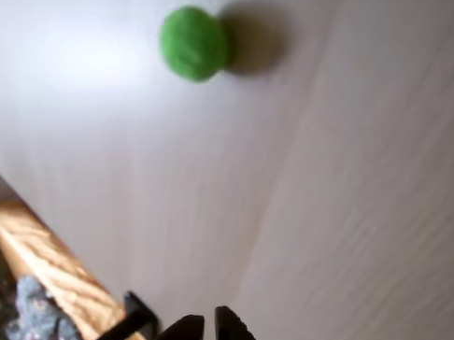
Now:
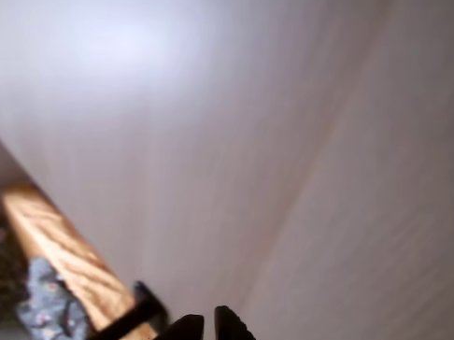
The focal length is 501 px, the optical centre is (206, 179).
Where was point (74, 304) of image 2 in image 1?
[64, 322]
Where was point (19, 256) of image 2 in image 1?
[6, 274]
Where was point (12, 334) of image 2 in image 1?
out of view
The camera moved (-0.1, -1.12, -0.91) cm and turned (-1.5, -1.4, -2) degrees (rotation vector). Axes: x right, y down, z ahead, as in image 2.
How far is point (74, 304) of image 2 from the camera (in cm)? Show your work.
Match in image 1: (64, 322)
Lens distortion: small
Without the rotation = (64, 322) rotated by (1.5, 1.4, 2) degrees = (73, 302)
Disparity in y = 302 - 304 = -2 px, too small to triangulate
Depth ≈ 211.6 cm
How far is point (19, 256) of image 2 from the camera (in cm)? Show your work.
Match in image 1: (6, 274)
Lens distortion: small
Without the rotation = (6, 274) rotated by (1.5, 1.4, 2) degrees = (18, 253)
Disparity in y = 253 - 256 = -3 px, too small to triangulate
Depth ≈ 249.0 cm
